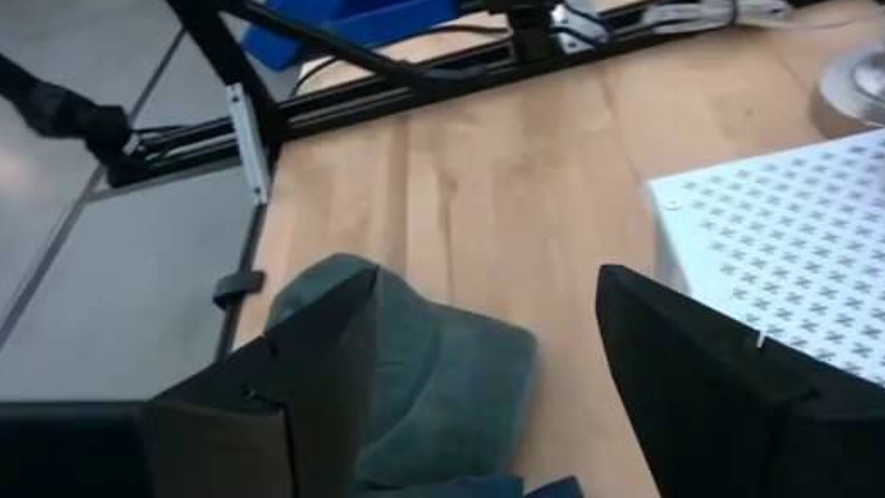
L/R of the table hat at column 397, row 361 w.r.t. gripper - left
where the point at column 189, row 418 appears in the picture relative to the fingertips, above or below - below
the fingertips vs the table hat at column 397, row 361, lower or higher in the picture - higher
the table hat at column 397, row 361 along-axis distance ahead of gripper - 9.7 in
